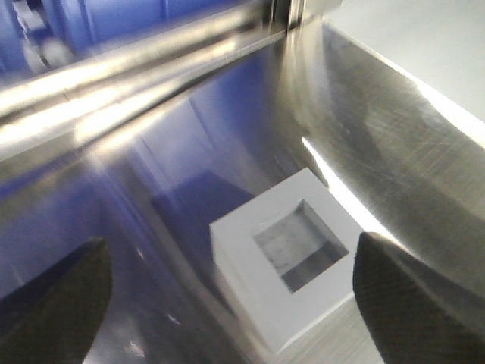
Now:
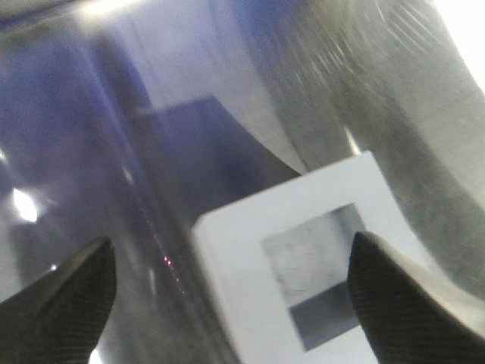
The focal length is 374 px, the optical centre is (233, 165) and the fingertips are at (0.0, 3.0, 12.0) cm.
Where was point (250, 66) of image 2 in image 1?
[231, 145]
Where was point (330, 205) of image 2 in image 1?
[291, 205]
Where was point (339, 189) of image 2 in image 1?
[293, 195]
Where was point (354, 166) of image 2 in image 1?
[298, 178]
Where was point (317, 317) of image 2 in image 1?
[300, 278]
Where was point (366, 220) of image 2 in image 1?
[316, 209]
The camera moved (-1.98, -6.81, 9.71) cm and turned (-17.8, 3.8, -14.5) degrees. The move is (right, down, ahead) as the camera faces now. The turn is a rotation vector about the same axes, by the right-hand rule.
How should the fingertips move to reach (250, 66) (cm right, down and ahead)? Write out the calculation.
Match in image 1: (231, 145)
Lens distortion: small
Without the rotation = (231, 145) rotated by (17.8, -3.8, 14.5) degrees = (226, 20)
Shift in y = 20 - 66 = -46 px
Pixels from centre = 20 - 165 = -145 px
Depth = (focal length × move down - pixels from centre × move ahead) / shift = (374 × (-6.81) - (-145) × 9.71) / (-46) = (-2546.94 - (-1407.95)) / (-46) = -1138.99 / (-46) = 24.8 cm
Right of the camera = (x - centre x) × depth / focal length = (250 - 233) × 24.8 / 374 = 1.1 cm
Down from the camera = (y - centre y) × depth / focal length = (66 - 165) × 24.8 / 374 = -6.6 cm
From the fingertips = (right, down, depth) - fingertips = (1.1, -6.6, 24.8) - (0.0, 3.0, 12.0) = (1.1, -9.6, 12.8) cm
Between the fingers? no
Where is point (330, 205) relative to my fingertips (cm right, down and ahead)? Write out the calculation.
Match in image 1: (291, 205)
Lens distortion: small
Without the rotation = (291, 205) rotated by (17.8, -3.8, 14.5) degrees = (269, 99)
Shift in y = 99 - 205 = -106 px
Pixels from centre = 99 - 165 = -66 px
Depth = (focal length × move down - pixels from centre × move ahead) / shift = (374 × (-6.81) - (-66) × 9.71) / (-106) = (-2546.94 - (-640.86)) / (-106) = -1906.08 / (-106) = 18.0 cm
Right of the camera = (x - centre x) × depth / focal length = (330 - 233) × 18.0 / 374 = 4.7 cm
Down from the camera = (y - centre y) × depth / focal length = (205 - 165) × 18.0 / 374 = 1.9 cm
From the fingertips = (right, down, depth) - fingertips = (4.7, 1.9, 18.0) - (0.0, 3.0, 12.0) = (4.7, -1.1, 6.0) cm
Between the fingers? no
